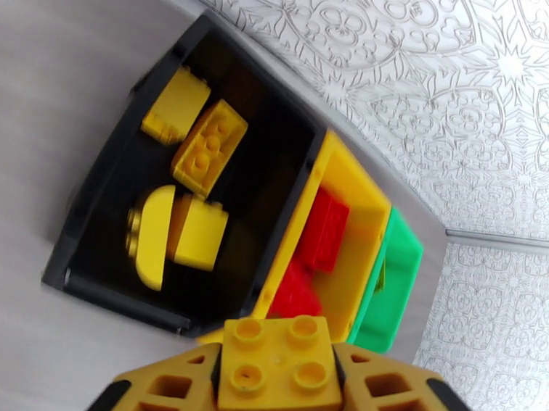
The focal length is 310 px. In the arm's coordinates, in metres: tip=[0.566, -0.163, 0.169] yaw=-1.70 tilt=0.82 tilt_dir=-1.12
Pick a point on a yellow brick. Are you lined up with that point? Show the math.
Yellow brick: pixel (279, 381)
Going straight down, the gripper lands at: (143, 281)
Offset right in the image ≈ -0.012 m (measured in the arm's xy plane; from this camera angle, the point appears right of the landing spot)
Offset up in the image ≈ 0.006 m (measured in the arm's xy plane; from this camera angle, the point appears below the landing spot)
Image right, in the arm's axes = (cos(yaw), sin(yaw)) = (cos(-1.70), sin(-1.70)) = (-0.129, -0.992)
Image up, in the arm's axes = (-sin(yaw), cos(yaw)) = (0.992, -0.129)
Move = offset right · image right + offset up · image up = -0.012 · (-0.129, -0.992) + 0.006 · (0.992, -0.129) = (0.007, 0.011) m
New position = tip + move = (0.566, -0.163) + (0.007, 0.011) = (0.573, -0.152) m
Distance to move = √(0.007² + 0.011²) = 0.013 m
Lined up (within 0.02 m)? 0.013 < 0.02, so yes
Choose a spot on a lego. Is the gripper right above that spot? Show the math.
Lego: pixel (199, 162)
Going straight down, the gripper lands at: (143, 281)
Offset right in the image ≈ 0.046 m
Offset up in the image ≈ 0.077 m
Image right, in the arm's axes = (cos(yaw), sin(yaw)) = (cos(-1.70), sin(-1.70)) = (-0.129, -0.992)
Image up, in the arm's axes = (-sin(yaw), cos(yaw)) = (0.992, -0.129)
Move = offset right · image right + offset up · image up = 0.046 · (-0.129, -0.992) + 0.077 · (0.992, -0.129) = (0.070, -0.056) m
New position = tip + move = (0.566, -0.163) + (0.070, -0.056) = (0.636, -0.219) m
Distance to move = √(0.070² + (-0.056)²) = 0.090 m
Lined up (within 0.02 m)? 0.090 ≥ 0.02, so no
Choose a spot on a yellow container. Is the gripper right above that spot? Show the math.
Yellow container: pixel (338, 172)
Going straight down, the gripper lands at: (143, 281)
Offset right in the image ≈ 0.146 m
Offset up in the image ≈ 0.072 m
Image right, in the arm's axes = (cos(yaw), sin(yaw)) = (cos(-1.70), sin(-1.70)) = (-0.129, -0.992)
Image up, in the arm's axes = (-sin(yaw), cos(yaw)) = (0.992, -0.129)
Move = offset right · image right + offset up · image up = 0.146 · (-0.129, -0.992) + 0.072 · (0.992, -0.129) = (0.053, -0.154) m
New position = tip + move = (0.566, -0.163) + (0.053, -0.154) = (0.619, -0.317) m
Distance to move = √(0.053² + (-0.154)²) = 0.163 m
Lined up (within 0.02 m)? 0.163 ≥ 0.02, so no
